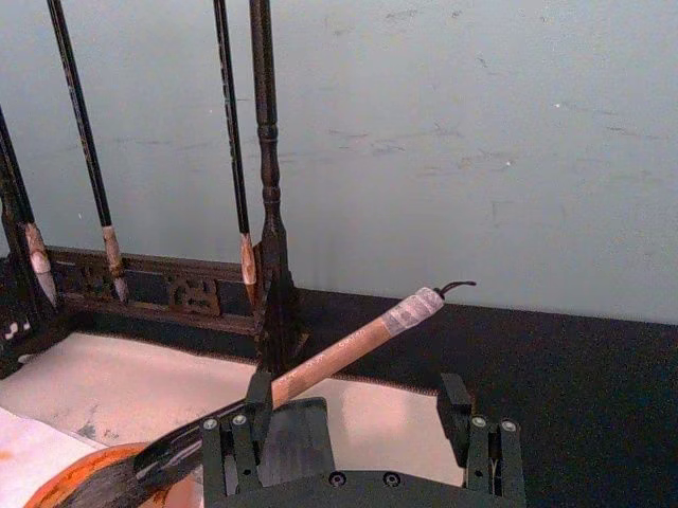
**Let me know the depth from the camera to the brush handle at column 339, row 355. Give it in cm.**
23.0 cm.

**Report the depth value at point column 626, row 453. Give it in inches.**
10.6 in.

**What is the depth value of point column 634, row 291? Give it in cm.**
41.1 cm.

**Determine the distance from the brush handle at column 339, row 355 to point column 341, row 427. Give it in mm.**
98 mm.

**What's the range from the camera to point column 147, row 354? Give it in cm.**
39.0 cm.

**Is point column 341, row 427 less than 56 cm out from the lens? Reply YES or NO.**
YES.

